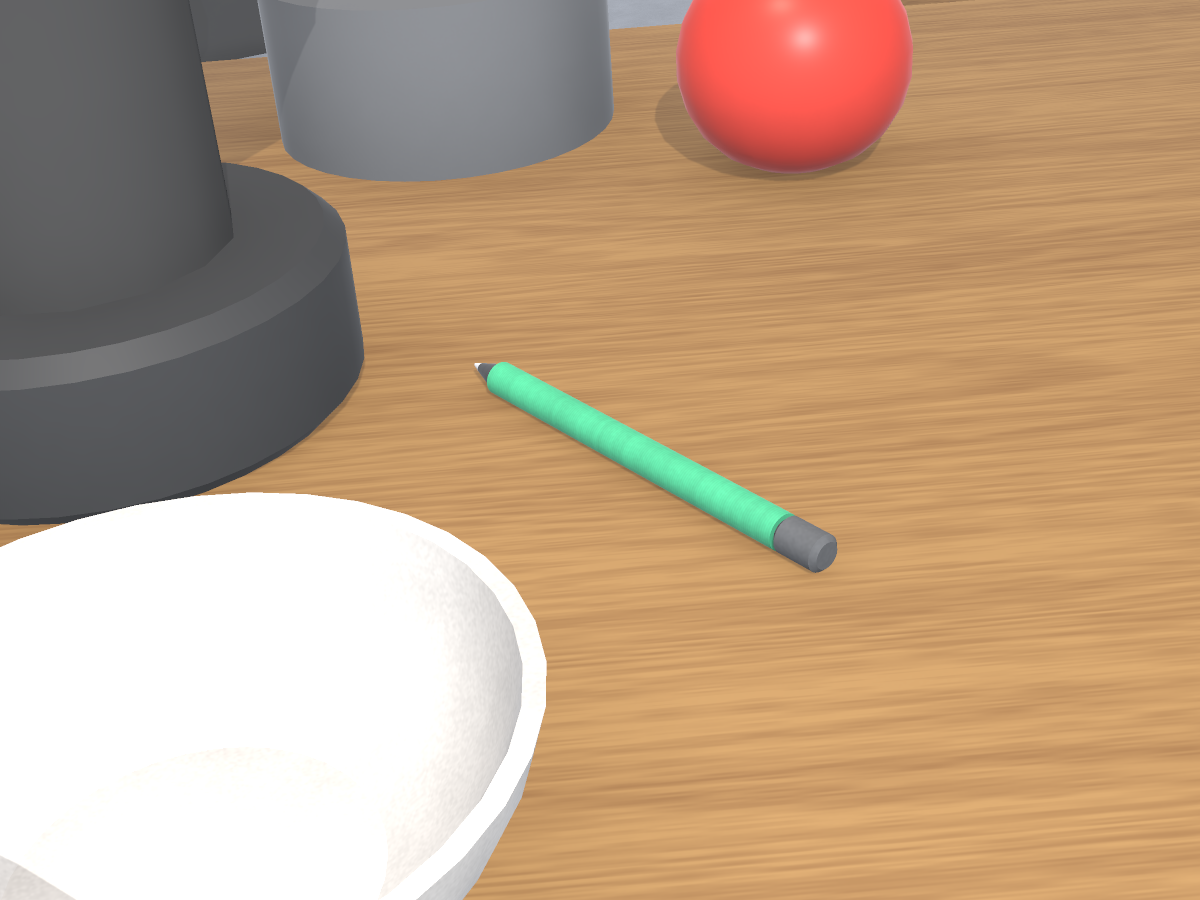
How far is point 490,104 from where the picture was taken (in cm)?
42.7

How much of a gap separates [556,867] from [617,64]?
358mm

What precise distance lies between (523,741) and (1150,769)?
3.73 inches

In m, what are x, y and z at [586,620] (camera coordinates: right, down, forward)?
(-0.002, 0.028, 0.257)

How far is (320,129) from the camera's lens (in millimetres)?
438

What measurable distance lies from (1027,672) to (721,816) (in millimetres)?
56

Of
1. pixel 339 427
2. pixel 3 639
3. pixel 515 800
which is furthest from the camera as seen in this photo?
pixel 339 427

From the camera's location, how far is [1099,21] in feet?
1.72

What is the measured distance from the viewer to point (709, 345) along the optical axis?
0.34 metres

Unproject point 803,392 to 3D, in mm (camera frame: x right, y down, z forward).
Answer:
(42, -12, 318)

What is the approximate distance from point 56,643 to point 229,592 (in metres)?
0.03

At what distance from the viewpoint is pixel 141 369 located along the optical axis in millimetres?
278

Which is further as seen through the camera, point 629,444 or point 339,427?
point 339,427

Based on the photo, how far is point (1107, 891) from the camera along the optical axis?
20.1 centimetres

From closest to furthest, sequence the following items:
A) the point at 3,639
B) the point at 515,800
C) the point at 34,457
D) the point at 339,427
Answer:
the point at 515,800 → the point at 3,639 → the point at 34,457 → the point at 339,427

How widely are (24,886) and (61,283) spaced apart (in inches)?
4.81

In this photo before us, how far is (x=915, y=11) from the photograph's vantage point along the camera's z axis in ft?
1.79

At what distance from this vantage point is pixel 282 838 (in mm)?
213

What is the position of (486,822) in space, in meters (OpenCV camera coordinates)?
(-0.013, 0.041, 0.172)

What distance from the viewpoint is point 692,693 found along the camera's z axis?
23.9cm

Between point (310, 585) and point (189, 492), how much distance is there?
7.2 centimetres

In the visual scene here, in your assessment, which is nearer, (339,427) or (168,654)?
(168,654)

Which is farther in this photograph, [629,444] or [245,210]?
[245,210]
